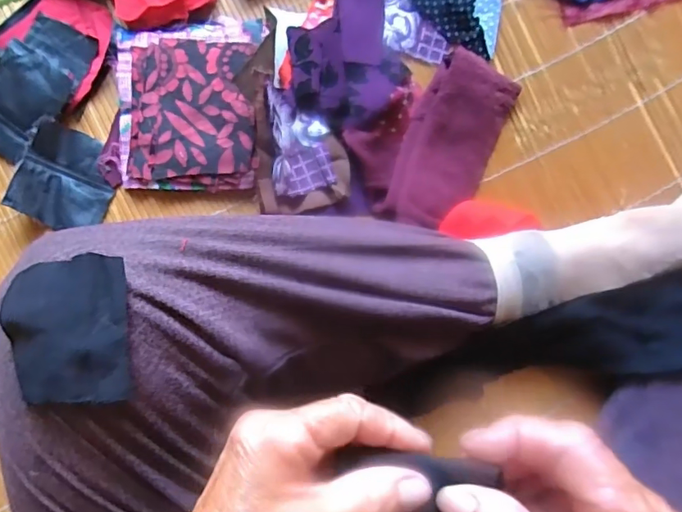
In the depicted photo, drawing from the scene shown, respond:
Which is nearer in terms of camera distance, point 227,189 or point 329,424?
point 329,424

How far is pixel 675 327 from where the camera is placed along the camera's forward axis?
0.390 m

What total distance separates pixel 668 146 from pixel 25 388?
0.506 meters

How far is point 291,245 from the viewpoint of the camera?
29.1 centimetres

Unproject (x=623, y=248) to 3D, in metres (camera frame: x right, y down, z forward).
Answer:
(0.199, -0.004, 0.380)

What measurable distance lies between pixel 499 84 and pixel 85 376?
0.375 metres

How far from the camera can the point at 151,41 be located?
14.42 inches

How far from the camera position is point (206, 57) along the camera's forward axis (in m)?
0.370

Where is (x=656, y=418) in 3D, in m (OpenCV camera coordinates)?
(0.227, 0.119, 0.383)

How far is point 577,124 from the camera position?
44.6 cm

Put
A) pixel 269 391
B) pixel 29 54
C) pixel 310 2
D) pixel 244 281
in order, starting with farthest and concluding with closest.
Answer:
pixel 310 2, pixel 29 54, pixel 269 391, pixel 244 281

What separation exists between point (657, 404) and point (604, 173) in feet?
0.620

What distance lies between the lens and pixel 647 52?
45.6 centimetres

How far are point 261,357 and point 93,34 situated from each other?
0.941 ft

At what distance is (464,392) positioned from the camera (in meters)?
0.397

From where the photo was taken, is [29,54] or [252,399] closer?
[252,399]

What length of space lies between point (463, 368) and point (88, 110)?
13.73 inches

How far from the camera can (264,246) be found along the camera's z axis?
28.1 centimetres

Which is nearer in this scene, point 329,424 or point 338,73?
point 329,424

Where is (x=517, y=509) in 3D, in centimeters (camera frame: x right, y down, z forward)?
(6.6, 9.7, 19.2)

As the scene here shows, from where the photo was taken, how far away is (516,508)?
0.631 ft

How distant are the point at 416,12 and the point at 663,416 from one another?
359 millimetres

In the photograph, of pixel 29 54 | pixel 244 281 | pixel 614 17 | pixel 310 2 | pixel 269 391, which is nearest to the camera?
pixel 244 281
